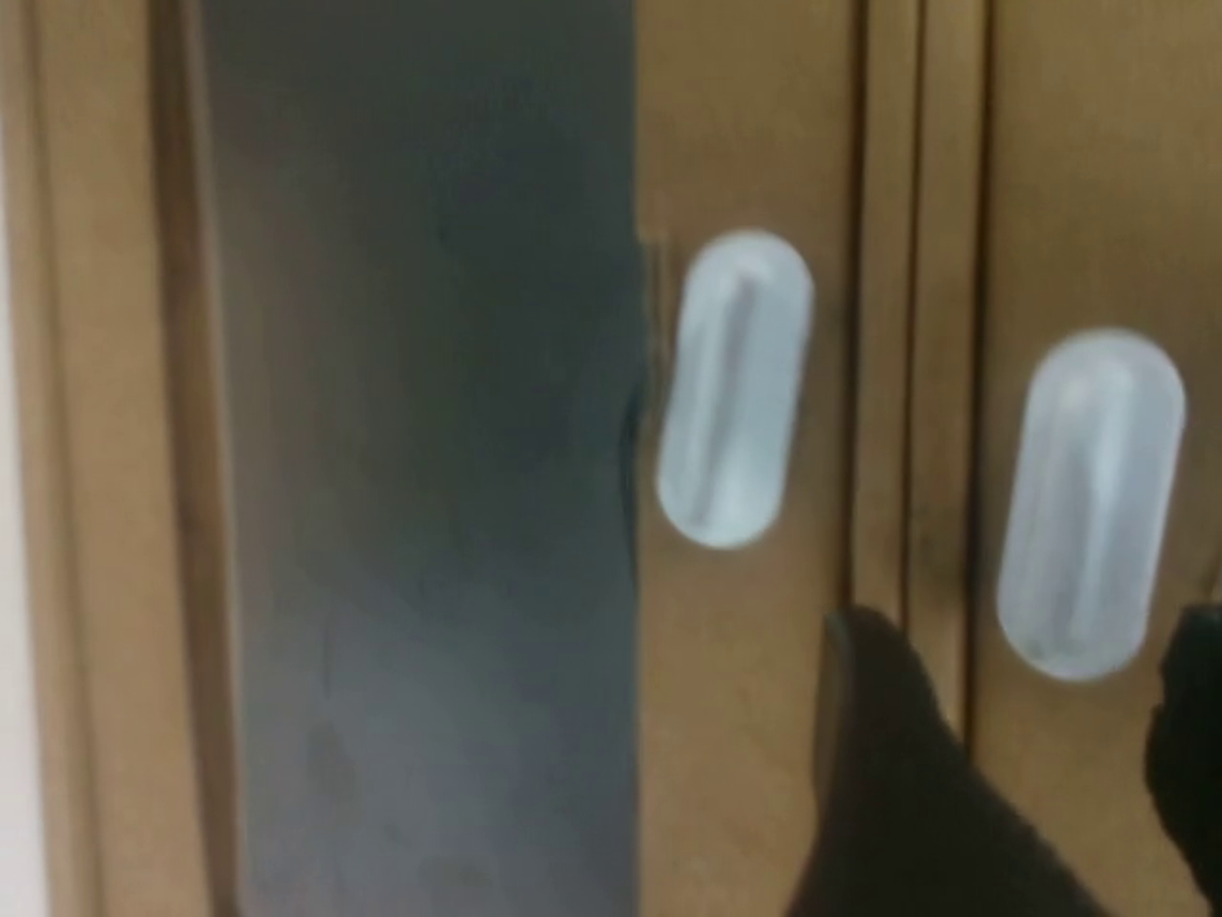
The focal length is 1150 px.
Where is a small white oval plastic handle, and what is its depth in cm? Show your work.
Pixel: (749, 291)
Edges: (712, 547), (759, 231)
Span in the image = √((759 − 712)² + (547 − 231)²) = 319 px
Real span ≈ 3.7 cm
Depth = focal length × real span ÷ span in the image = 1150 × 3.7 ÷ 319 = 13.3 cm
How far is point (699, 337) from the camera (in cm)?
13.4
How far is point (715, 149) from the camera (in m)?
0.13
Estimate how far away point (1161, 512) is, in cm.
11.7
